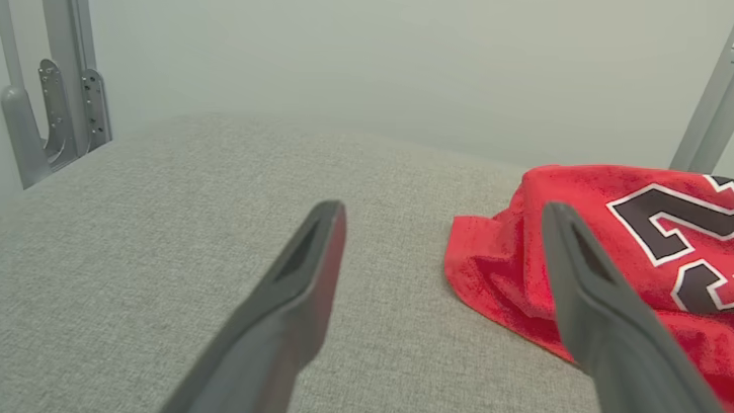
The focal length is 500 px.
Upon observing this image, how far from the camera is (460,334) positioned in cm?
27.0

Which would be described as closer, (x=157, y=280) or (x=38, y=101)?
(x=157, y=280)

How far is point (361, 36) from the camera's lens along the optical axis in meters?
0.743

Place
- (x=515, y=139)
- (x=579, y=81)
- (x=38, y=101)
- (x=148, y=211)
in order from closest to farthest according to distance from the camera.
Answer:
(x=148, y=211) → (x=579, y=81) → (x=515, y=139) → (x=38, y=101)

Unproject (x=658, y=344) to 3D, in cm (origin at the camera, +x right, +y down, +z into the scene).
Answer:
(4.2, 2.0, 6.8)

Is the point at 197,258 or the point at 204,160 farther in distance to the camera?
the point at 204,160

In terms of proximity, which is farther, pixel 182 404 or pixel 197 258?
pixel 197 258

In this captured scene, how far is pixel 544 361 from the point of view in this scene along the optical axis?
258mm

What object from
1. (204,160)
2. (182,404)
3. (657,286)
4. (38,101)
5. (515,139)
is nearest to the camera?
(182,404)

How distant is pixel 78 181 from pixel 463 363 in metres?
0.308

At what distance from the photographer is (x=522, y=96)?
73.0 cm

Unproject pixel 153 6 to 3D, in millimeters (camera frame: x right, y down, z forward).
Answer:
(-329, -312, 796)

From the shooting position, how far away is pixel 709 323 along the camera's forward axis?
0.238 m

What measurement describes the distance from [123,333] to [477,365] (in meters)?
0.178

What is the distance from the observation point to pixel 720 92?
65.8 centimetres

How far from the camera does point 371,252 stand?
1.058 feet

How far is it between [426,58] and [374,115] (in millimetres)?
128

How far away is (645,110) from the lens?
0.695 m

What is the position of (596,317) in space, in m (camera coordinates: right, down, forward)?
(0.037, 0.018, 0.076)

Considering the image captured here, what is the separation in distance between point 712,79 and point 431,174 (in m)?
0.520

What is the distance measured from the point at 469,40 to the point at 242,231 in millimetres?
512

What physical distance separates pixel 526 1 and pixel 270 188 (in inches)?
19.35

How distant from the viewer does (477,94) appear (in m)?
0.746
